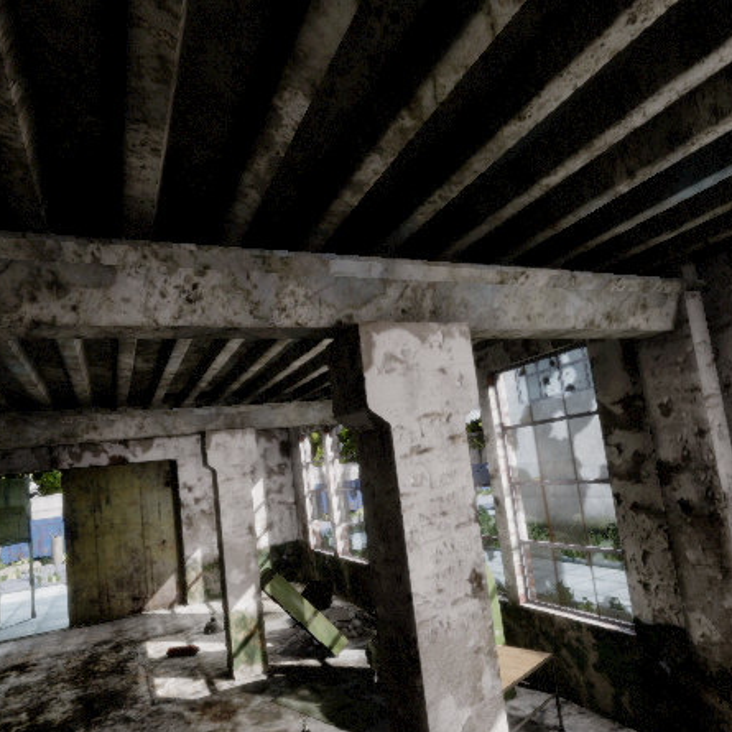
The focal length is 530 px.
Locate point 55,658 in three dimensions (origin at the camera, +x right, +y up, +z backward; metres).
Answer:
(-6.20, -5.87, -9.87)

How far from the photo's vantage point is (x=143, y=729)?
643cm

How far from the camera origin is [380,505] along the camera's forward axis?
3330 millimetres

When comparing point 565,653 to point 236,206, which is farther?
point 565,653

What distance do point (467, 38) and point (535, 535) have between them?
719 inches

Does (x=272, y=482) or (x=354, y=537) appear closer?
(x=272, y=482)

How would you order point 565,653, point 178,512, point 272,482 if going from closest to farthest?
point 565,653 → point 178,512 → point 272,482

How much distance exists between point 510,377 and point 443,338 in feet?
61.7

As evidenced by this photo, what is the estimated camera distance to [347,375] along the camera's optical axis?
11.2ft

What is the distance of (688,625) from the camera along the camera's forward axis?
4616mm

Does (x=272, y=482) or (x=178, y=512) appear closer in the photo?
(x=178, y=512)

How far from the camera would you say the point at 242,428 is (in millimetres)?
8902

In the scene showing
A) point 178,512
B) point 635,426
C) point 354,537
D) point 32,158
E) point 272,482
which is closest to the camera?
point 32,158

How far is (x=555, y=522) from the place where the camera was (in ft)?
63.6

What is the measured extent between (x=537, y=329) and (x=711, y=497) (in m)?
2.17

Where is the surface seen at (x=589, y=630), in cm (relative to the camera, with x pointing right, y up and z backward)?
(255, -304, -584)

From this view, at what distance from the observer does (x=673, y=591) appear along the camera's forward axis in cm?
499

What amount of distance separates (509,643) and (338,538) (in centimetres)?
603

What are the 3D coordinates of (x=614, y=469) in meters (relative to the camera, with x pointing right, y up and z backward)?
(2.63, -1.12, -5.59)

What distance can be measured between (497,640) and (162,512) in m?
10.3

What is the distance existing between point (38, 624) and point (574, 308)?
51.8ft

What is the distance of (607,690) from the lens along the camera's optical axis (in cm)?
562

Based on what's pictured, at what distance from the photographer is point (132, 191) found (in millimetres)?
2605
